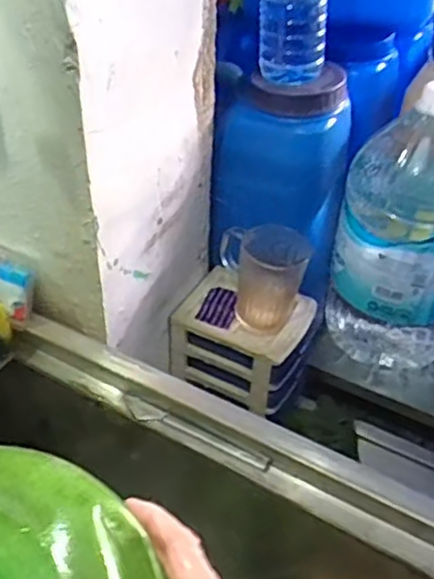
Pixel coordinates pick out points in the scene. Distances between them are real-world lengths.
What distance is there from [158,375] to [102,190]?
206 millimetres

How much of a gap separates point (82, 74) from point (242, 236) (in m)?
0.363

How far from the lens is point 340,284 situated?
1.045m

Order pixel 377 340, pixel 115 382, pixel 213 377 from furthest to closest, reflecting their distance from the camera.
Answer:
pixel 377 340
pixel 213 377
pixel 115 382

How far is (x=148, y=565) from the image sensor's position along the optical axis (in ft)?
1.281

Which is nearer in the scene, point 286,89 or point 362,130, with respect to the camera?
point 286,89

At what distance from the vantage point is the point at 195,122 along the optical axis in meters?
0.803

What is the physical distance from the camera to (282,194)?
0.926 meters

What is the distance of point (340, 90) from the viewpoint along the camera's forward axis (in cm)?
87.5

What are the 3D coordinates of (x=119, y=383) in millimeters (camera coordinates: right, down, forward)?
(-108, 103, 734)

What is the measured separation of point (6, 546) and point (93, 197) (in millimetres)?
368

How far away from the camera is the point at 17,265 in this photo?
29.76 inches

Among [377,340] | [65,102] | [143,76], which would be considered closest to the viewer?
[65,102]

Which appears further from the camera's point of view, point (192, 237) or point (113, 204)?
point (192, 237)

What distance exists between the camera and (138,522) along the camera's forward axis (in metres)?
0.404

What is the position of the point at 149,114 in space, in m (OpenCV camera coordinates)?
(-0.072, -0.188, 0.707)

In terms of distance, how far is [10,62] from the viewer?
599 mm

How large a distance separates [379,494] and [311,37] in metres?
0.553

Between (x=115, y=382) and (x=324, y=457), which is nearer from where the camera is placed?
(x=324, y=457)

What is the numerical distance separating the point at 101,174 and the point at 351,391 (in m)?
0.598

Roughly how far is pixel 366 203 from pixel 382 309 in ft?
0.553

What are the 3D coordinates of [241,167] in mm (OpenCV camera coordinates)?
(33, -169, 921)

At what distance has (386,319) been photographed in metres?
1.002
